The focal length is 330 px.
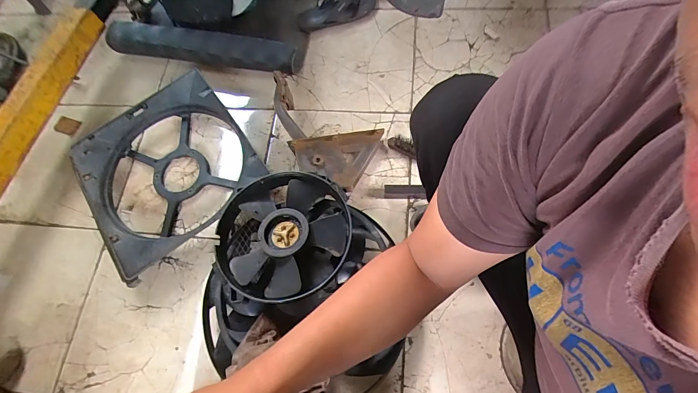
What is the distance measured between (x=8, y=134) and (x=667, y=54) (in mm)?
1175

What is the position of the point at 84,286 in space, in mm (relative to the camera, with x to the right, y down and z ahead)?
(-653, 221, 826)

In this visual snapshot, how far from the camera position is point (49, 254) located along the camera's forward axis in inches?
33.93

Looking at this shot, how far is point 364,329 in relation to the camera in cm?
37.7

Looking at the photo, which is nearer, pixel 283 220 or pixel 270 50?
pixel 283 220

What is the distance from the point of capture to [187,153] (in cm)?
94.2

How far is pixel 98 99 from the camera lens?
3.558ft

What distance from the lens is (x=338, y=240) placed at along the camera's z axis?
2.446 feet

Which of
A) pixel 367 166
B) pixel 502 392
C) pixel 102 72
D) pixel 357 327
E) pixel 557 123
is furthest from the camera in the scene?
pixel 102 72

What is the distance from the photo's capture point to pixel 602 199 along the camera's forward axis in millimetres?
220

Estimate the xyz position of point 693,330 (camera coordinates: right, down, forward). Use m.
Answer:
(0.188, 0.073, 0.183)

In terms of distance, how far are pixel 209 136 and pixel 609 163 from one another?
37.27 inches

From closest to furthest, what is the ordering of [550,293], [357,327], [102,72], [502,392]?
[550,293], [357,327], [502,392], [102,72]

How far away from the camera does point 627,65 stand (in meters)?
0.204

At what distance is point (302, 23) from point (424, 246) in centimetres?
90.3

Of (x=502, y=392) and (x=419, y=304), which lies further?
(x=502, y=392)

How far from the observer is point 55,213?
904 mm

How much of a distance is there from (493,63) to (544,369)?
2.560 feet

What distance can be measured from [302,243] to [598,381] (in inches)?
21.27

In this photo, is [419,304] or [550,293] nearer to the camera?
[550,293]

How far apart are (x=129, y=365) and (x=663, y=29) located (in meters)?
1.016

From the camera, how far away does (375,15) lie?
3.104 feet

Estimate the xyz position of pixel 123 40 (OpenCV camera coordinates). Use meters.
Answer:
(-0.674, -0.466, 0.997)
